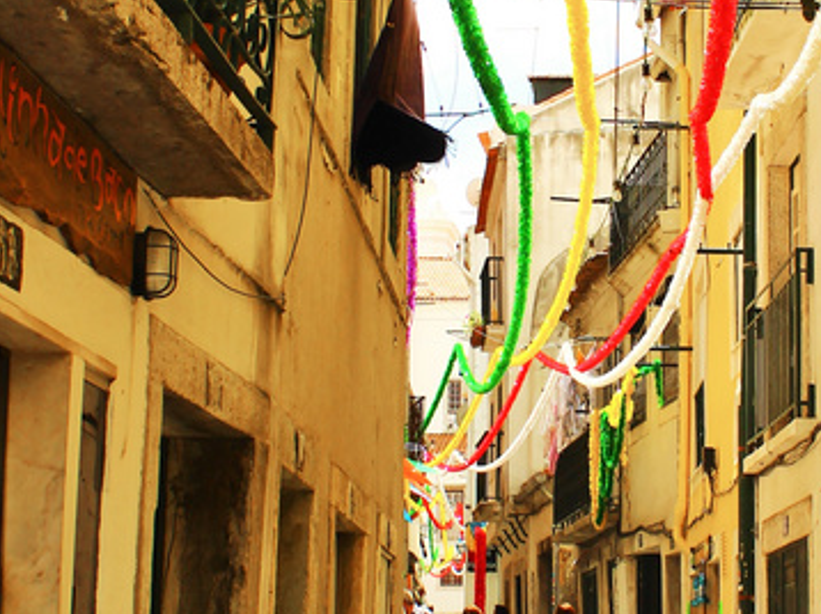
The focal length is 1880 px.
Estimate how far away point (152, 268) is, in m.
5.207
